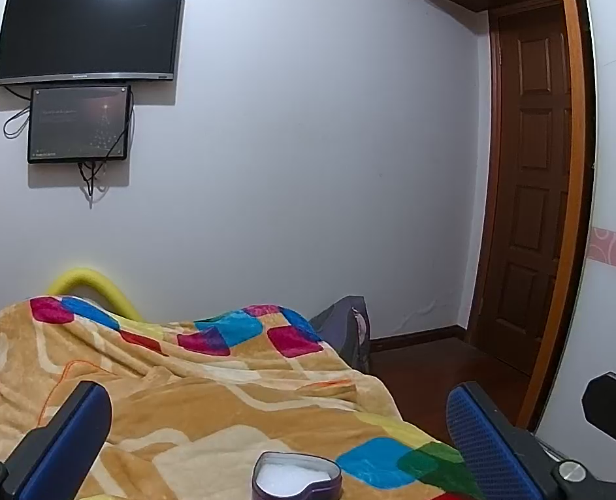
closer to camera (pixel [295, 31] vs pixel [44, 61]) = pixel [44, 61]
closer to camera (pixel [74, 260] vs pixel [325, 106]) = pixel [74, 260]
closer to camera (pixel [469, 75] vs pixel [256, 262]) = pixel [256, 262]
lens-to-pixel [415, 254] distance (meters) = 2.11
